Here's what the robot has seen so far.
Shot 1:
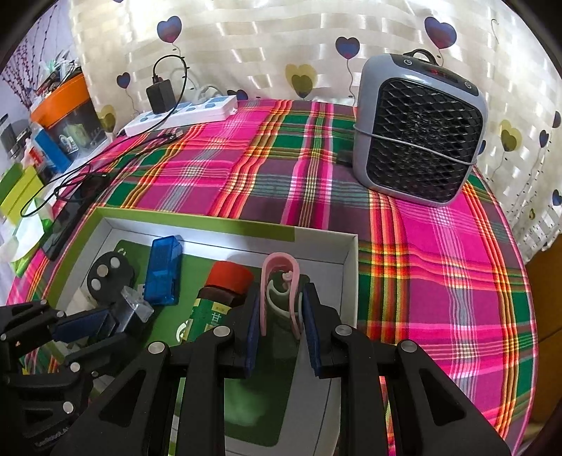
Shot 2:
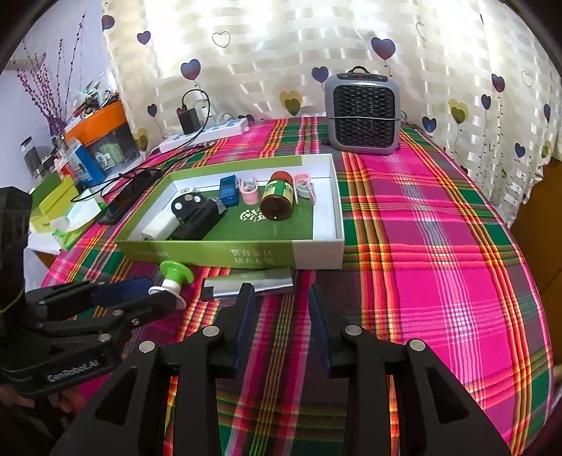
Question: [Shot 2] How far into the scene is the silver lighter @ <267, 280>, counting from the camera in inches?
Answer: 6.5

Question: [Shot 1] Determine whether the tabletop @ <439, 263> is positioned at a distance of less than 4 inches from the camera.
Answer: no

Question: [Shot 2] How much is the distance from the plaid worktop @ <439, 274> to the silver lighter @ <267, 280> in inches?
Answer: 5.9

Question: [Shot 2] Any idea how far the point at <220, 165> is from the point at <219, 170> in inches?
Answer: 0.3

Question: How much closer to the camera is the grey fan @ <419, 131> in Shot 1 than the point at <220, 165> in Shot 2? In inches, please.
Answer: 5.9

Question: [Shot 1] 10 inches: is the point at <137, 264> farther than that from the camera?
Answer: no

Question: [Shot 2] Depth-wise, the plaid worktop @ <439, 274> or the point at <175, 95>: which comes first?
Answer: plaid worktop @ <439, 274>

